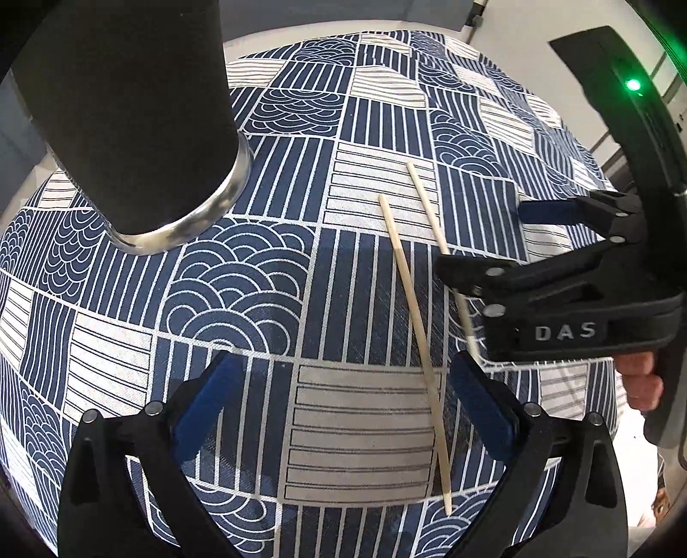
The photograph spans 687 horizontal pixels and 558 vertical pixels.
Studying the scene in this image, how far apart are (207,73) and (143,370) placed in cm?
14.9

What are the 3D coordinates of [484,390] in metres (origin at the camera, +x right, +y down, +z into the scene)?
(0.051, 0.040, 0.079)

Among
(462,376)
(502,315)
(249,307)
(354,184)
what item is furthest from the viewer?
(354,184)

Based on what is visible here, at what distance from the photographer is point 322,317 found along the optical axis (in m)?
0.128

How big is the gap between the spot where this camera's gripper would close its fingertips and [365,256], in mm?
51

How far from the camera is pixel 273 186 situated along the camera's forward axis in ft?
0.494

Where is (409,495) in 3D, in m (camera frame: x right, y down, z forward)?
(0.035, 0.112, 0.100)

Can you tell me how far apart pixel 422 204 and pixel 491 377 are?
0.380 ft

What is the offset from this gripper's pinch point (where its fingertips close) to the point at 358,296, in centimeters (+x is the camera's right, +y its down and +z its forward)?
(0.8, -2.6, 0.3)

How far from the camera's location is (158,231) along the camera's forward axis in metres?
0.120

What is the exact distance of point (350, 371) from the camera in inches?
4.74

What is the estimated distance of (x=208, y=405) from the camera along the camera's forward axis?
0.078 m

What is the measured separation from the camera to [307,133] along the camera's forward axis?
171 millimetres

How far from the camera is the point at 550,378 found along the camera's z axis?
0.131 metres

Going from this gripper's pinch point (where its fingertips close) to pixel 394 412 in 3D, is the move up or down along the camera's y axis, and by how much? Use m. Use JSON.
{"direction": "down", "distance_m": 0.030}

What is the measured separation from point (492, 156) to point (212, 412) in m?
0.274

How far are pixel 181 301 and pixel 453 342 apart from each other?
0.147 meters

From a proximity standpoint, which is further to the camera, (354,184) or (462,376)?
(354,184)

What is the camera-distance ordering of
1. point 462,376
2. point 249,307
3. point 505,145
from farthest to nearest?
1. point 505,145
2. point 249,307
3. point 462,376

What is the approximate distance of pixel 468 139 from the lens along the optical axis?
0.654 ft

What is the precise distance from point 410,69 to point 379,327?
0.304m

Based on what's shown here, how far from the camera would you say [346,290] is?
0.440ft

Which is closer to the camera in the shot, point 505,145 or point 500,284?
point 500,284

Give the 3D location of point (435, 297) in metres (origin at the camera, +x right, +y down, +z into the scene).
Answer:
(0.051, 0.010, 0.140)

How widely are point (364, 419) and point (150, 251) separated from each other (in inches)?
5.88

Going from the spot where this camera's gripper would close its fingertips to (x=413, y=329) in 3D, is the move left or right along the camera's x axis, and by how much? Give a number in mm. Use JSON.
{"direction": "right", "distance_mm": 37}

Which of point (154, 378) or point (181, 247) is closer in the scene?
point (154, 378)
